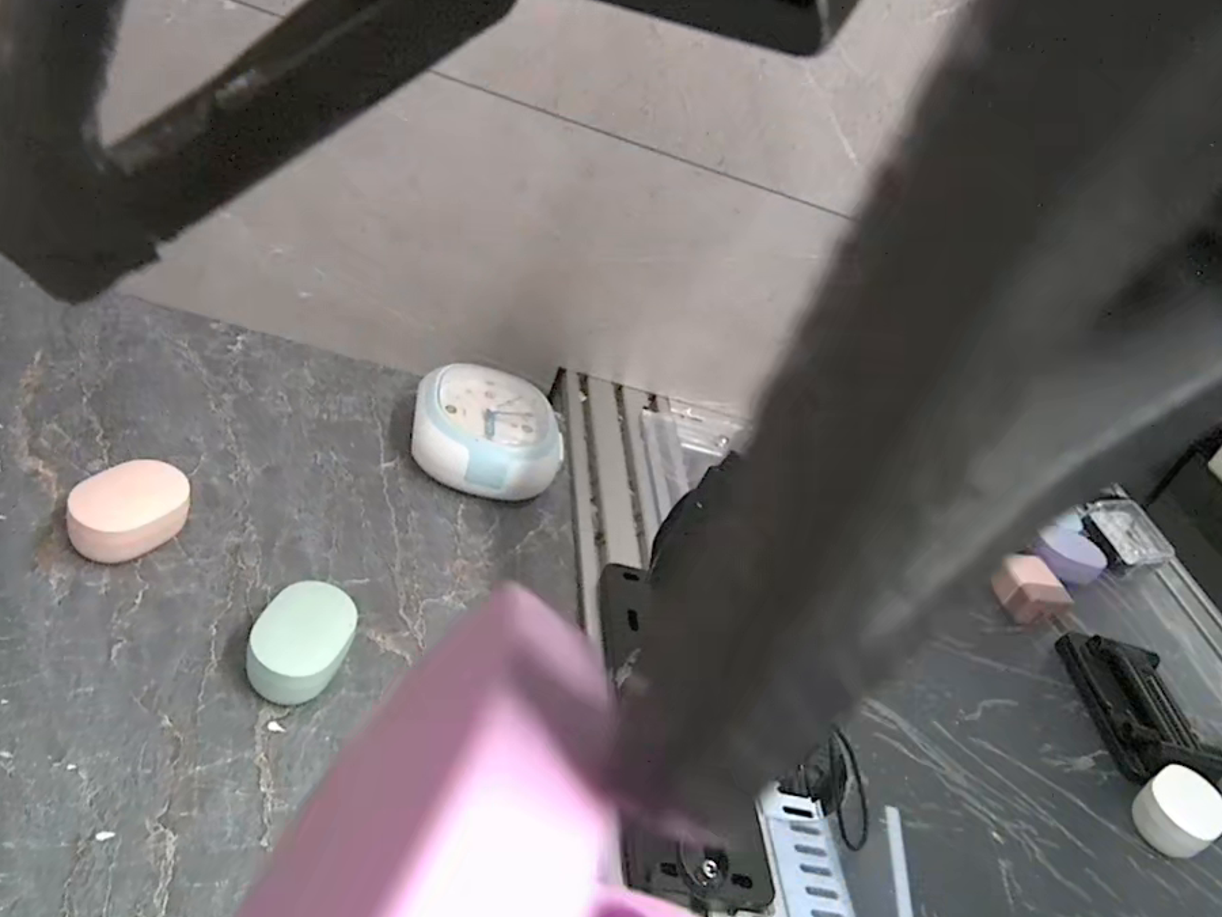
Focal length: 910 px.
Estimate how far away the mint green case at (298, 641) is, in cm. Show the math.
Actual size ≈ 6.0 cm
Opposite edges: (269, 701), (328, 582)
Apparent size = √((328 - 269)² + (701 - 582)²) = 133 px
Depth = focal length · actual size / apparent size = 910 · 6.0 / 133 = 41.1 cm
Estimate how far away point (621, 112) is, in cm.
61.5
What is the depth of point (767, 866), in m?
0.43
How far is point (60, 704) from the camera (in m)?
0.39
